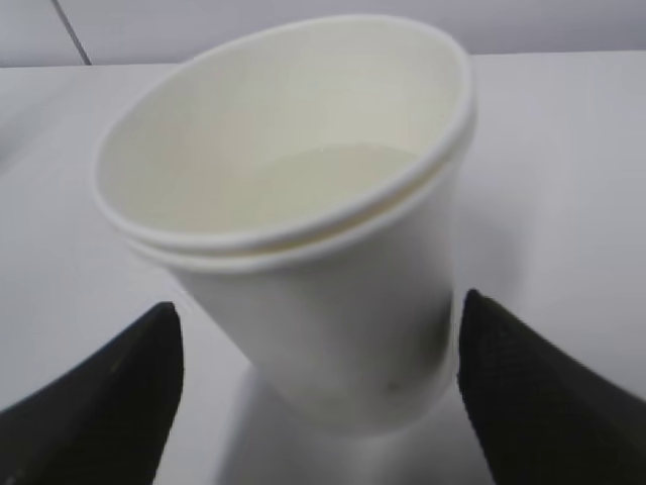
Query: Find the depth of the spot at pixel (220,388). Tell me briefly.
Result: The depth of the spot at pixel (220,388) is 158 mm.
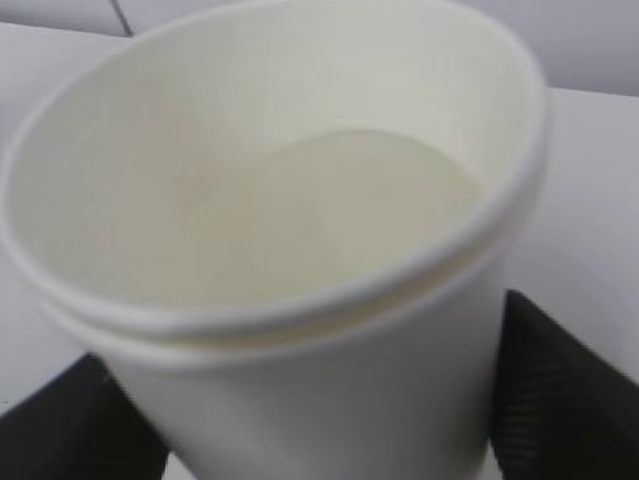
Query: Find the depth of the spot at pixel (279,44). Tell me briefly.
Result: The depth of the spot at pixel (279,44) is 112 mm.
